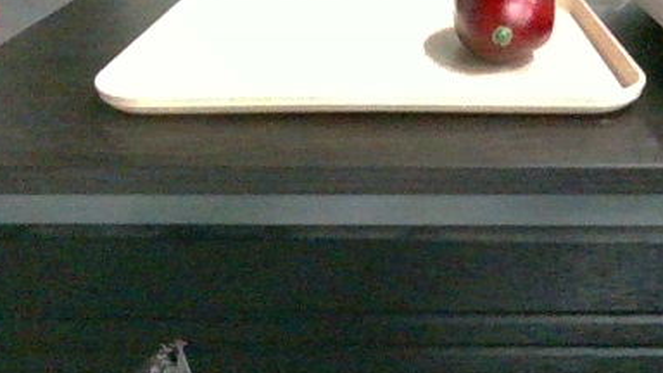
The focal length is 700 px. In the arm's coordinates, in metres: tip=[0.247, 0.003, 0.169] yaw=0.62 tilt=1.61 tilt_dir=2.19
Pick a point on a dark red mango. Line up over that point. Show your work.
Dark red mango: pixel (505, 6)
Spot straight below the gripper: below the image
Error right in the image ≈ 0.051 m
Error up in the image ≈ 0.331 m
Image right, in the arm's axes = (cos(yaw), sin(yaw)) = (cos(0.62), sin(0.62)) = (0.814, 0.581)
Image up, in the arm's axes = (-sin(yaw), cos(yaw)) = (-0.581, 0.814)
Move = error right × image right + error up × image up = 0.051 × (0.814, 0.581) + 0.331 × (-0.581, 0.814) = (-0.151, 0.299) m
Goal = tip + move = (0.247, 0.003) + (-0.151, 0.299) = (0.096, 0.302) m
Length of the move = √((-0.151)² + 0.299²) = 0.335 m
Lined up before the move (within 0.02 m)? 0.335 ≥ 0.02, so no
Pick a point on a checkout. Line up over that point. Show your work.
Checkout: pixel (356, 347)
Spot straight below the gripper: below the image
Error right in the image ≈ -0.033 m
Error up in the image ≈ 0.209 m
Image right, in the arm's axes = (cos(yaw), sin(yaw)) = (cos(0.62), sin(0.62)) = (0.814, 0.581)
Image up, in the arm's axes = (-sin(yaw), cos(yaw)) = (-0.581, 0.814)
Move = error right × image right + error up × image up = -0.033 × (0.814, 0.581) + 0.209 × (-0.581, 0.814) = (-0.148, 0.151) m
Goal = tip + move = (0.247, 0.003) + (-0.148, 0.151) = (0.099, 0.154) m
Length of the move = √((-0.148)² + 0.151²) = 0.211 m
Lined up before the move (within 0.02 m)? 0.211 ≥ 0.02, so no
